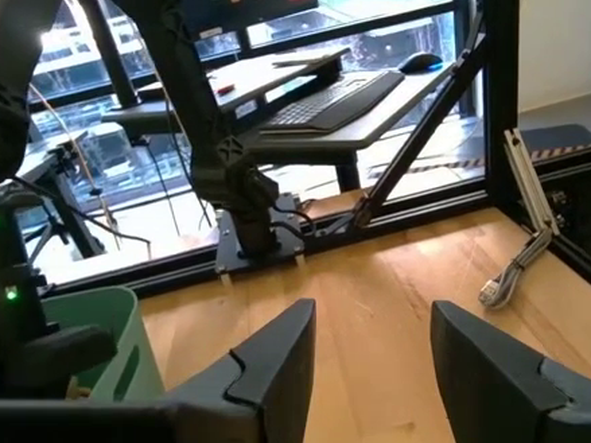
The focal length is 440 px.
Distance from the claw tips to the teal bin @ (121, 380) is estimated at 30.9 cm.
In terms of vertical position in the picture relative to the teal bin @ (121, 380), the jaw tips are further up.
